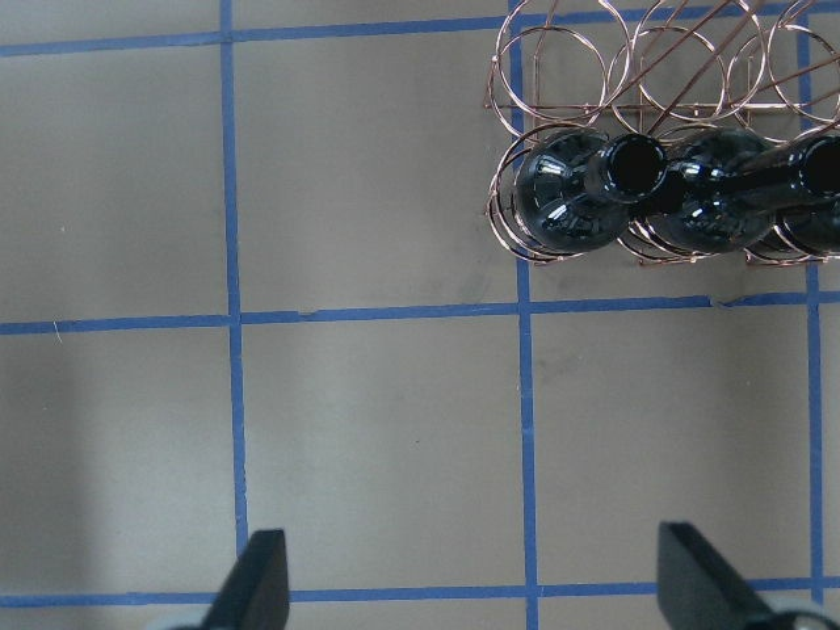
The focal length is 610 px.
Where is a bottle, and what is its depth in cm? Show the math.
Pixel: (567, 184)
Endpoints: (536, 145), (628, 217)
Size in the image = sqrt((628 - 536)**2 + (217 - 145)**2) = 117 px
Real size ~ 6.7 cm
Depth = focal length * real size / size in the image = 610 * 6.7 / 117 = 34.9 cm
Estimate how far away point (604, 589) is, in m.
0.514
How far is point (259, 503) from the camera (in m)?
0.522
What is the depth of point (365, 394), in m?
0.518
